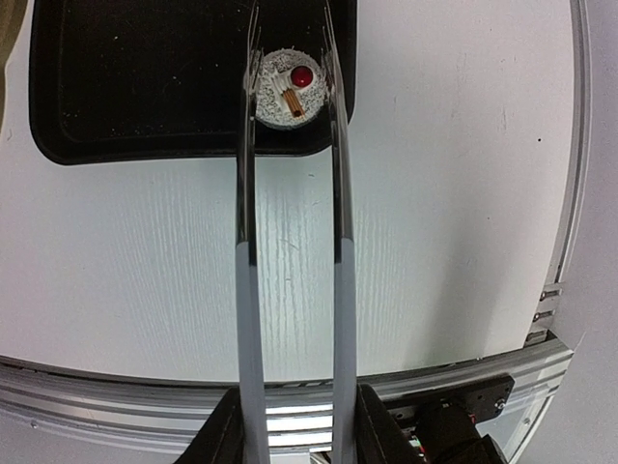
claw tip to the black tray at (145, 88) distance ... 22.5 cm.
